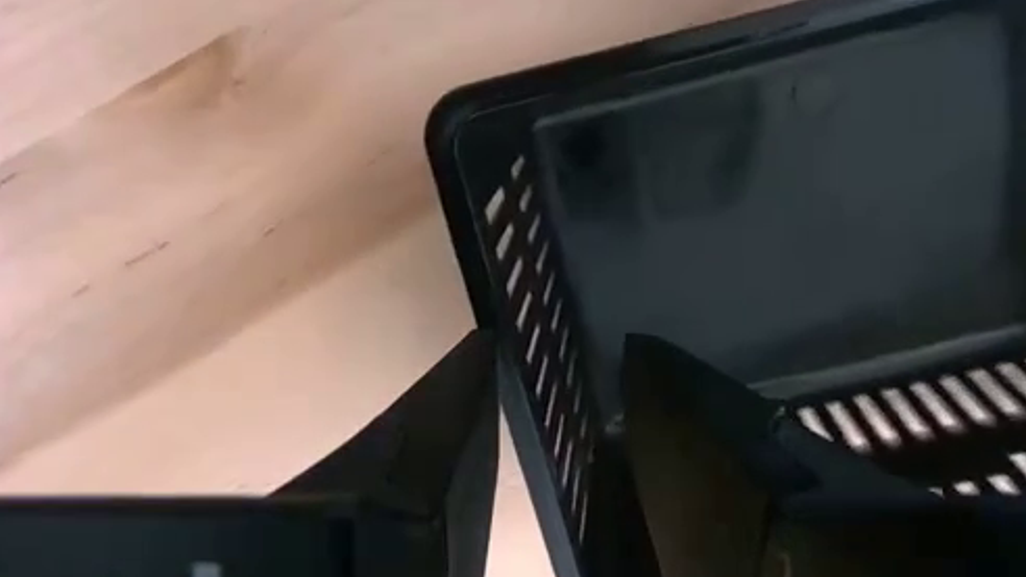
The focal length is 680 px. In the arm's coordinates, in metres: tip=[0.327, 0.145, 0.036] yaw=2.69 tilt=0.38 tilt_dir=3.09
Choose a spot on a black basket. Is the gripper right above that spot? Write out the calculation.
Black basket: pixel (835, 188)
Spot straight below the gripper: (522, 313)
Offset right in the image ≈ 0.091 m
Offset up in the image ≈ 0.017 m
Image right, in the arm's axes = (cos(yaw), sin(yaw)) = (cos(2.69), sin(2.69)) = (-0.900, 0.436)
Image up, in the arm's axes = (-sin(yaw), cos(yaw)) = (-0.436, -0.900)
Move = offset right · image right + offset up · image up = 0.091 · (-0.900, 0.436) + 0.017 · (-0.436, -0.900) = (-0.089, 0.024) m
New position = tip + move = (0.327, 0.145) + (-0.089, 0.024) = (0.238, 0.169) m
Distance to move = √((-0.089)² + 0.024²) = 0.092 m
Lined up (within 0.02 m)? 0.092 ≥ 0.02, so no
